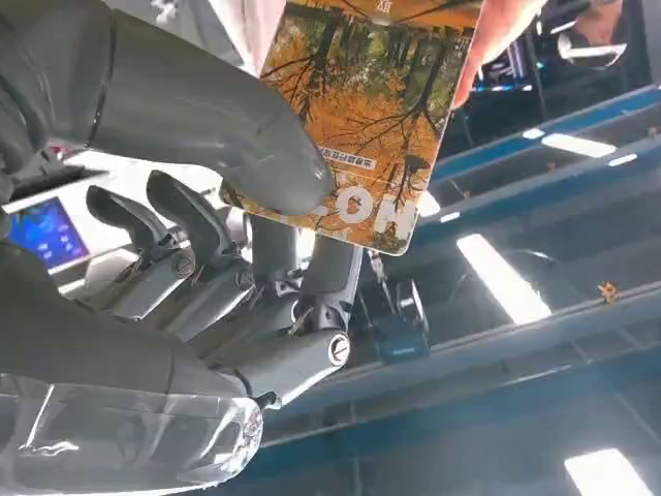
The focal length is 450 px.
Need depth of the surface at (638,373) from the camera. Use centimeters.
214 centimeters.

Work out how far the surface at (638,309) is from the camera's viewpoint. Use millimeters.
2259 millimeters.

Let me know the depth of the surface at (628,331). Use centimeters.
231 centimeters.

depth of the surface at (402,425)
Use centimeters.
236 centimeters.

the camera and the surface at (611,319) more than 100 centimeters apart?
Yep.

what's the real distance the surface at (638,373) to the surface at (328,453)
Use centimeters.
160 centimeters.

